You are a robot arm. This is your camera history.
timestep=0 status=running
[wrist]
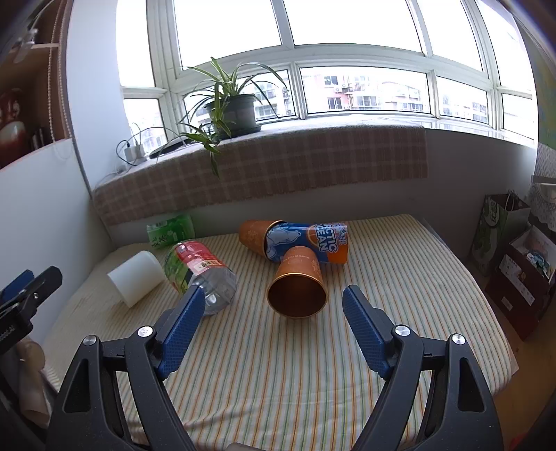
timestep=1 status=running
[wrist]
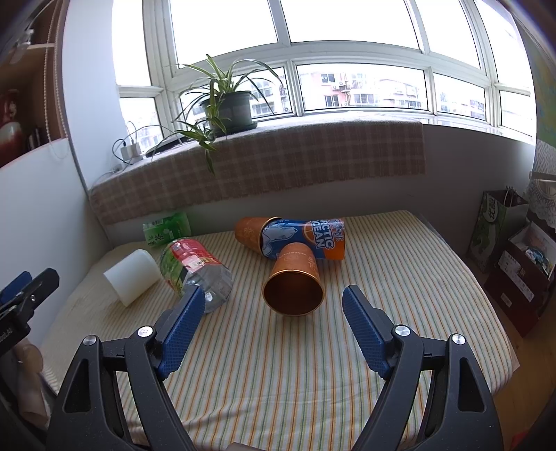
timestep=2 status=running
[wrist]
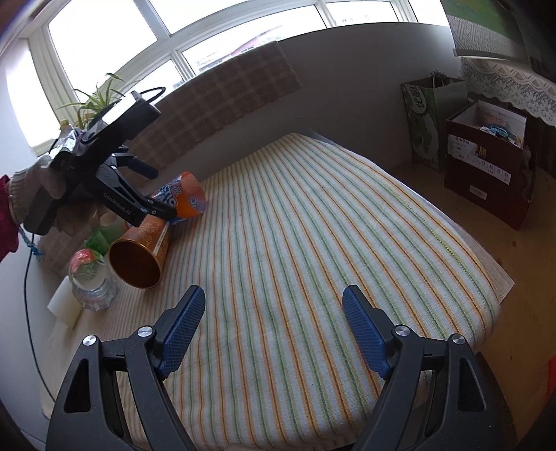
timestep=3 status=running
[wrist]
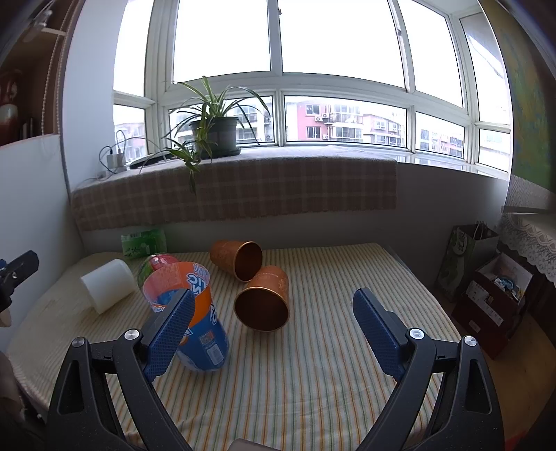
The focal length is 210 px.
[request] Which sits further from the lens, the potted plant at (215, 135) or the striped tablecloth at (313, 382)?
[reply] potted plant
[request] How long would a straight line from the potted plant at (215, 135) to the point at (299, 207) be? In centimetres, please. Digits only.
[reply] 30.3
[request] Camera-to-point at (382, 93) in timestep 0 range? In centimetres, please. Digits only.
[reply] 92.2
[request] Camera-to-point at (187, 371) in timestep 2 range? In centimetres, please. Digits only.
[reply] 12.3
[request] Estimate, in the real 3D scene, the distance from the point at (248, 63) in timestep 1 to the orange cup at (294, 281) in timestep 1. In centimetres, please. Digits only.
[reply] 111.2
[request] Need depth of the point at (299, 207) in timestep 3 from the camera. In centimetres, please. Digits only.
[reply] 47.8
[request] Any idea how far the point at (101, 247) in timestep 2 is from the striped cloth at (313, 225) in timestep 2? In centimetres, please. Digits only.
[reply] 50.9
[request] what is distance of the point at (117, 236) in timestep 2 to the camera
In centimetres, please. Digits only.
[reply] 43.8
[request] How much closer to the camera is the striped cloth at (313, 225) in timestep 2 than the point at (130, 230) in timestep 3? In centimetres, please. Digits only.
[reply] 29.7
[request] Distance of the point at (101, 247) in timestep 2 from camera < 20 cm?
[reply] no
